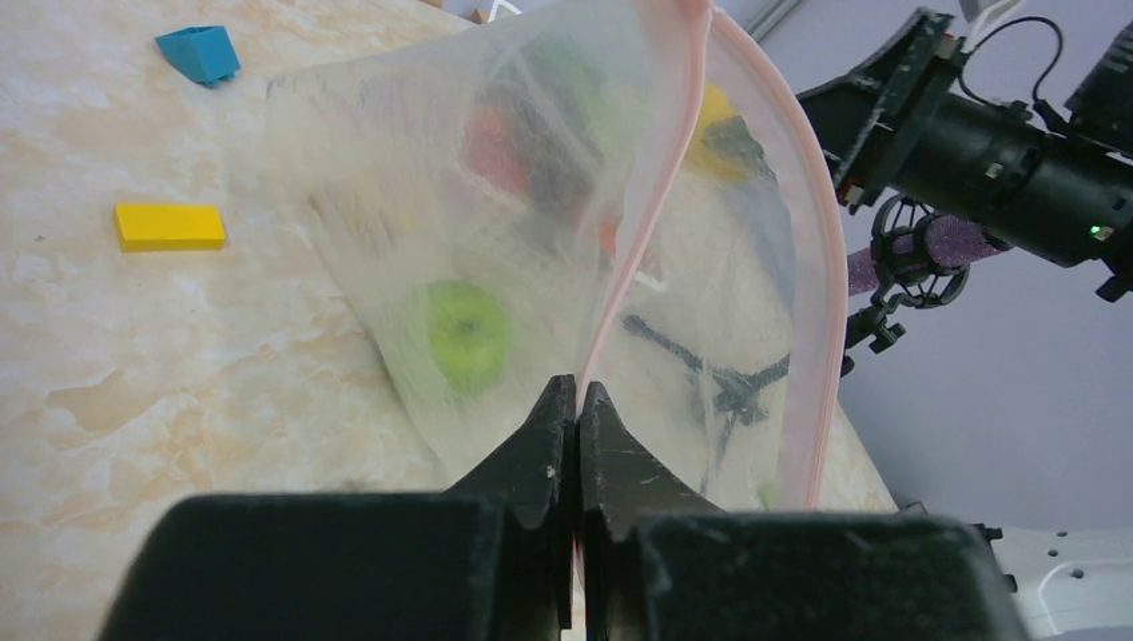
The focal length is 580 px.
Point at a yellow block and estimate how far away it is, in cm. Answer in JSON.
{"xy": [159, 227], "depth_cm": 32.4}
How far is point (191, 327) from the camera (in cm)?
31.8
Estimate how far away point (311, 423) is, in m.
0.333
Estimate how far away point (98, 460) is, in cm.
26.4
